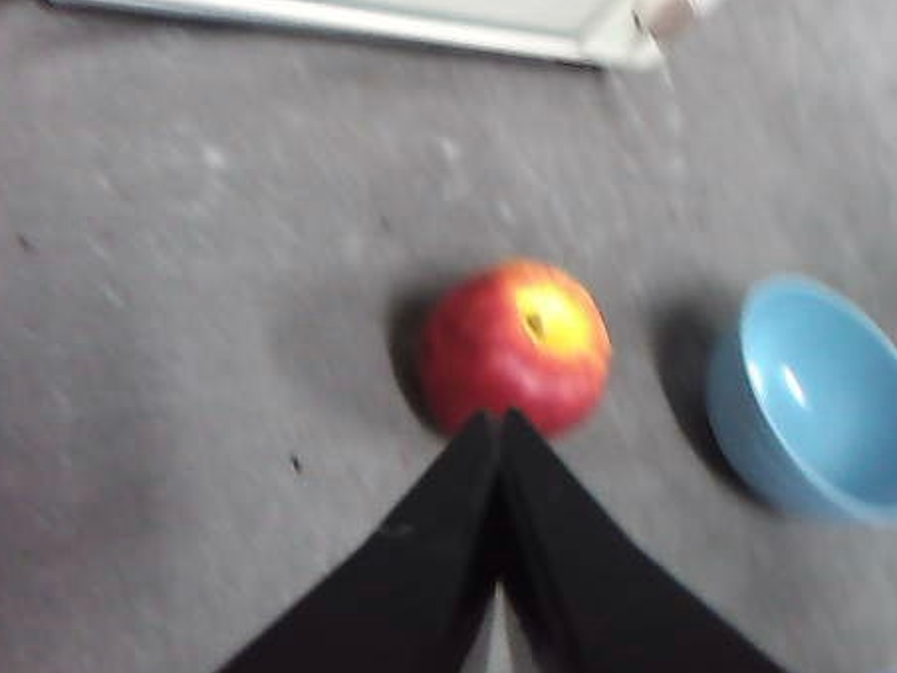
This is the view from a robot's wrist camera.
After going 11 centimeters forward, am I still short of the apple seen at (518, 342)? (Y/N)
Y.

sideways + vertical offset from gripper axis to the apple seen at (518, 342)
0.6 centimeters to the right, 8.9 centimeters down.

